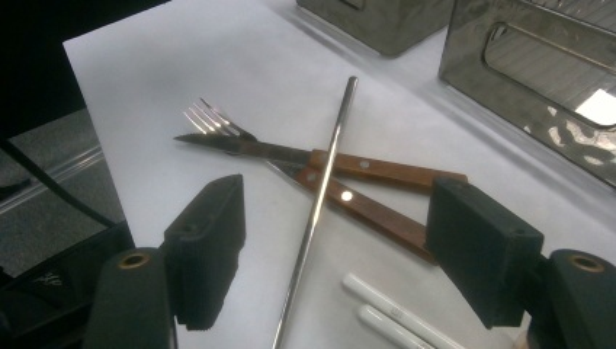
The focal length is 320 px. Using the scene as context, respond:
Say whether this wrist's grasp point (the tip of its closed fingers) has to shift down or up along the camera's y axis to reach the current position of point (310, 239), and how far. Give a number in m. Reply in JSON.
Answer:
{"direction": "down", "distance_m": 0.030}

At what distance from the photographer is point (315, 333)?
0.514 feet

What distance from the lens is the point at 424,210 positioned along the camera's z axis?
0.617ft

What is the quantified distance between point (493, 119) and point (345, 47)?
144 millimetres

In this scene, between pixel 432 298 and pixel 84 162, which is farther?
pixel 84 162

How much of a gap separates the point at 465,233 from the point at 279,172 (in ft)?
0.492

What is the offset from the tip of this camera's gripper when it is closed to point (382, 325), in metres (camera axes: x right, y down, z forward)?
(0.028, 0.067, 0.041)

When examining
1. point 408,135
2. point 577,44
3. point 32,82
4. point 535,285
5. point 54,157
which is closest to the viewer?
point 535,285

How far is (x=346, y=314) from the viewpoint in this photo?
160 mm

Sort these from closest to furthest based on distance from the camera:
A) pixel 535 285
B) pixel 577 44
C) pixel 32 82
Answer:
pixel 535 285 < pixel 577 44 < pixel 32 82

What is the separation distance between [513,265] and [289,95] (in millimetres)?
221

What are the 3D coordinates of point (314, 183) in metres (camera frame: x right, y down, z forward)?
(0.004, 0.006, 0.198)

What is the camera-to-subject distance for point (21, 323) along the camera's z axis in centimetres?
22.3

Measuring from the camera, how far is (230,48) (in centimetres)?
31.5

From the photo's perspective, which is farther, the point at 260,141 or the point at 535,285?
the point at 260,141

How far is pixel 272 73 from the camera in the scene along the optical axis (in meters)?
0.283

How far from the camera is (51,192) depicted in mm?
1088

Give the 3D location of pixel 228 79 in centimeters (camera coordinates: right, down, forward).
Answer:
(-7.2, -8.7, 28.7)

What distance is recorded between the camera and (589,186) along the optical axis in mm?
183

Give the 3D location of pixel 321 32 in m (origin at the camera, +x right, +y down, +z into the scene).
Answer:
(0.014, -0.140, 0.310)

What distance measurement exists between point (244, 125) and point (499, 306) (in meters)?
0.212

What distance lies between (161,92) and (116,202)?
2.956 ft

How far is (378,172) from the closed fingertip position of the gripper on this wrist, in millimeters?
90

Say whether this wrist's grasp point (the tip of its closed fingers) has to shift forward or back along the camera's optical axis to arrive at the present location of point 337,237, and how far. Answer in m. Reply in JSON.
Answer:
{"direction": "forward", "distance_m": 0.073}

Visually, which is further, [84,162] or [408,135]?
[84,162]

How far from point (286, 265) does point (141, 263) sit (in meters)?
0.122

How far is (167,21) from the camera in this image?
0.365m
